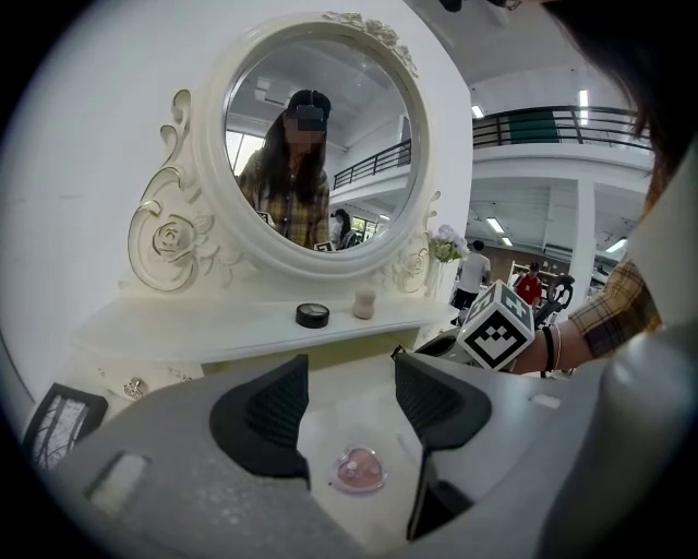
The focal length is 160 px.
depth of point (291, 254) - 25.7 centimetres
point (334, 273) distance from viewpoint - 31.0 centimetres
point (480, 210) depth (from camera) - 326.7 centimetres
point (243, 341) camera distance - 15.8 centimetres
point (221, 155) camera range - 16.7 centimetres
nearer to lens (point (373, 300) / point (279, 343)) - point (279, 343)
